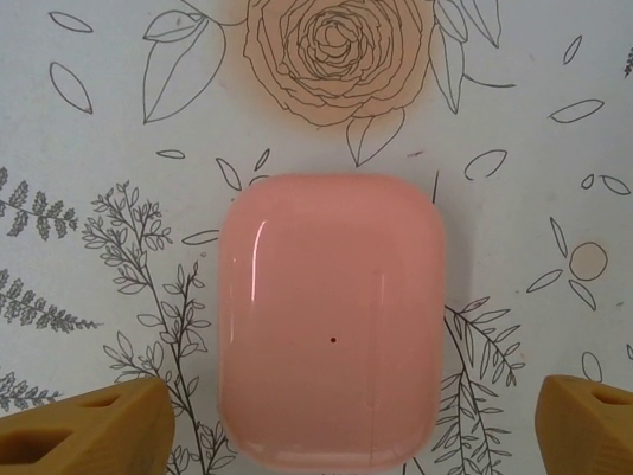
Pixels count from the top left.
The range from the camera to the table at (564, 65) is 11 centimeters.
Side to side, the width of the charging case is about 4 centimeters.
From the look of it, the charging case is 9 centimeters from the camera.
